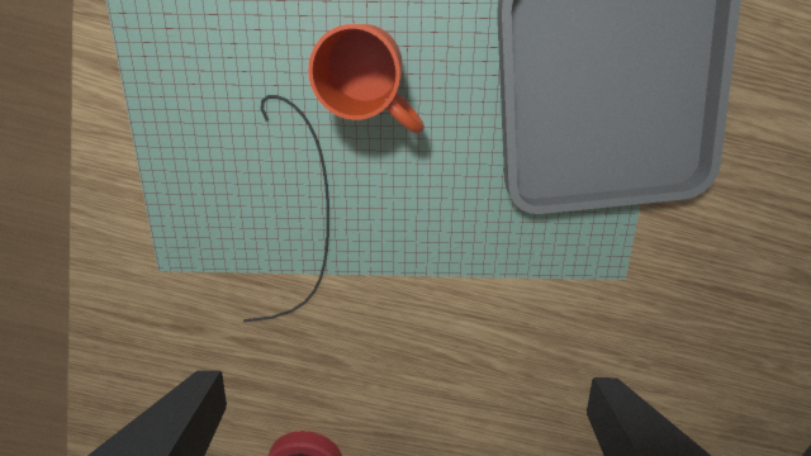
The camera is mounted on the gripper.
L/R offset to the tray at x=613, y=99 from the tips in cm?
=> Right by 17.8 centimetres
Where does the mug sit relative to the end effector, in its frame, along all three axes in cm?
=> Left by 4.3 centimetres, then up by 6.4 centimetres, then forward by 33.2 centimetres
Should the jaws be shifted right to match up with pixel x=455, y=223? Answer yes or no.
=> Yes
Determine, in the wrist camera frame, whether the TCP must shift up or down to point straight at the tray.
=> Up
